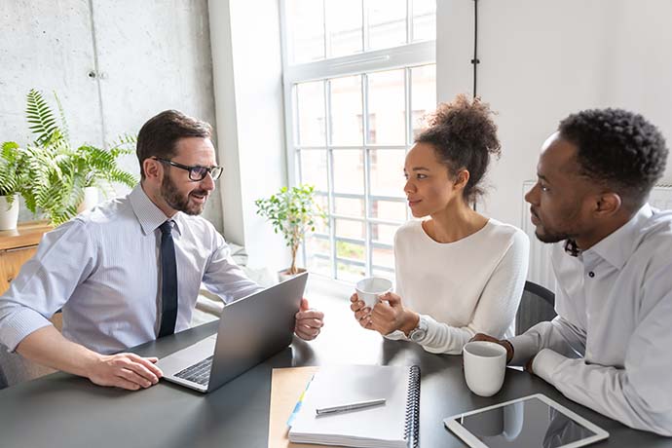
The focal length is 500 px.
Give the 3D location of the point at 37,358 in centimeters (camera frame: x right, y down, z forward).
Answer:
(-71, 32, 119)

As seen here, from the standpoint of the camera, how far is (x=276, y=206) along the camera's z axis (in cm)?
349

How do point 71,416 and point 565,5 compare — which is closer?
point 71,416

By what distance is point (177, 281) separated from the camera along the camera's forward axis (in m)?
1.57

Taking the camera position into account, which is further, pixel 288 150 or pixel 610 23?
pixel 288 150

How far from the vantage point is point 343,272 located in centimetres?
342

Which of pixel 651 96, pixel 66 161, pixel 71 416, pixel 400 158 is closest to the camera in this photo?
pixel 71 416

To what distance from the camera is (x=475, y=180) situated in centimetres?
164

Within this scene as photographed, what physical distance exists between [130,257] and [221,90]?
208 cm

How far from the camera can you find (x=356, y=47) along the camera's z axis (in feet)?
9.85

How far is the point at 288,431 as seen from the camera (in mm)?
889

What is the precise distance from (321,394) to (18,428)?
568 millimetres

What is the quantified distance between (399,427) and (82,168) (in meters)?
2.16

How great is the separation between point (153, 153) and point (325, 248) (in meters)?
2.03

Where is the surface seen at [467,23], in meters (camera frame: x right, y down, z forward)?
(0.59, -0.90, 2.25)

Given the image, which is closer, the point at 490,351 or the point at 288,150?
the point at 490,351

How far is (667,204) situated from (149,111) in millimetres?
2730

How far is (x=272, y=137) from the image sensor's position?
3447mm

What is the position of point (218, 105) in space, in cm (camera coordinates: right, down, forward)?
(-79, -79, 336)

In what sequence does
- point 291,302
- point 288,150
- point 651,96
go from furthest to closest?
point 288,150 → point 651,96 → point 291,302

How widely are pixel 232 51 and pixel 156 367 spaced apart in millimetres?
2506

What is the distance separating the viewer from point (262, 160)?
11.2 feet

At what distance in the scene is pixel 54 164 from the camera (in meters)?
2.34
